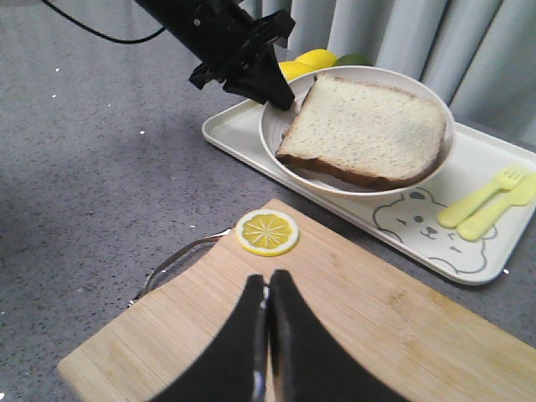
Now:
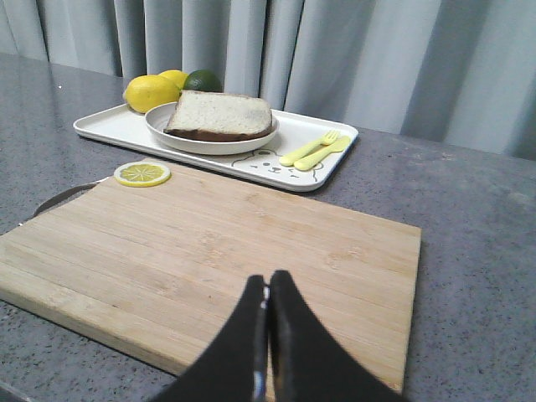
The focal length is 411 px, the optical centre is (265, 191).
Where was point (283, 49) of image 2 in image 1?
[466, 34]
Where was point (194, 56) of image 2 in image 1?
[345, 26]
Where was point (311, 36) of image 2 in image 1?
[512, 22]
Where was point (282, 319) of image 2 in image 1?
on the gripper
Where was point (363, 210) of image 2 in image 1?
out of view
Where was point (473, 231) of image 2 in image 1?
out of view
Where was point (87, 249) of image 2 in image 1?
hidden
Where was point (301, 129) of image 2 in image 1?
[471, 152]
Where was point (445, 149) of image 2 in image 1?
out of view
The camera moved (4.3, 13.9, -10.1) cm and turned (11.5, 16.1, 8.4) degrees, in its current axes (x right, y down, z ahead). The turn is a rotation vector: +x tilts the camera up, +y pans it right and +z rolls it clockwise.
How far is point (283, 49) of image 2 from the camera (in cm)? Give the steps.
In image 1: (466, 34)
Lens distortion: small
With the camera's turn undone = (466, 34) rotated by (-11.5, -16.1, -8.4) degrees = (315, 116)
Disparity in y = 116 - 49 = 67 px
Pixels from centre = 116 - 191 = -75 px
Depth = (focal length × move down - pixels from centre × move ahead) / disparity = (411 × 13.9 - (-75) × (-10.1)) / 67 = (5712.9 - 757.5) / 67 = 4955.4 / 67 = 74.0 cm
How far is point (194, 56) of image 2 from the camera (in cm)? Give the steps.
In image 1: (345, 26)
Lens distortion: small
With the camera's turn undone = (345, 26) rotated by (-11.5, -16.1, -8.4) degrees = (210, 116)
Disparity in y = 116 - 56 = 60 px
Pixels from centre = 116 - 191 = -75 px
Depth = (focal length × move down - pixels from centre × move ahead) / disparity = (411 × 13.9 - (-75) × (-10.1)) / 60 = (5712.9 - 757.5) / 60 = 4955.4 / 60 = 82.6 cm
